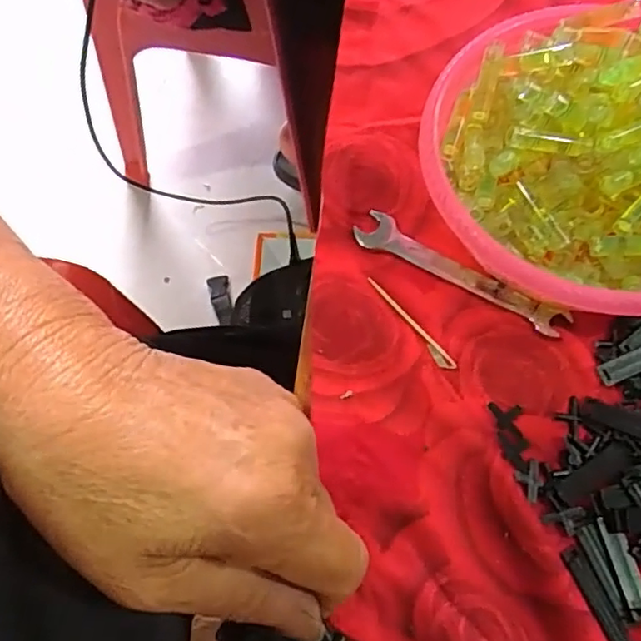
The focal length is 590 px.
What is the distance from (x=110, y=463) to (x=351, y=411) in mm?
143

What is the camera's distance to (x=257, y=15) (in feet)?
1.90

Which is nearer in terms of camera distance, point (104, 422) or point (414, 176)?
point (104, 422)

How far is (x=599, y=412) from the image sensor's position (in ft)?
0.92

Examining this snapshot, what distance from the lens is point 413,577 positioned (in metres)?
0.25

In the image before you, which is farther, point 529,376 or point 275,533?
point 529,376

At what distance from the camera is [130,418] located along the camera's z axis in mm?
168

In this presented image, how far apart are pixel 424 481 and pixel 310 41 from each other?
0.58 metres

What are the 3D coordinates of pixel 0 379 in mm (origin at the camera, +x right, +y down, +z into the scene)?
(-90, 17, 166)

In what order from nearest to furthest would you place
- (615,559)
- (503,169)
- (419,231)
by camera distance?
1. (615,559)
2. (503,169)
3. (419,231)

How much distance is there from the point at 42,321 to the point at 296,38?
0.61m

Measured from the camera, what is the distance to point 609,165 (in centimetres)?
28.5

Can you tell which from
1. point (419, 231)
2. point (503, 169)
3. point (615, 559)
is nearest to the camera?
point (615, 559)

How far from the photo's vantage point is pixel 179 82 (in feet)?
2.91

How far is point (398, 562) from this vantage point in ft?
0.84

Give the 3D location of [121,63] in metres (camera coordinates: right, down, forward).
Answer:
(-0.241, -0.311, 0.713)

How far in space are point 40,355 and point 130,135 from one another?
74.7 centimetres

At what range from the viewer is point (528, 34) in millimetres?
310

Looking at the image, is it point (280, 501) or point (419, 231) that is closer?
point (280, 501)

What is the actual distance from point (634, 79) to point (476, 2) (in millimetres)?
137

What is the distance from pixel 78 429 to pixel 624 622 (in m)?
0.23

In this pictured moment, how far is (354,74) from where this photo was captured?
0.36 m

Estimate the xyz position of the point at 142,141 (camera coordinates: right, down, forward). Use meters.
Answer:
(-0.264, -0.267, 0.875)
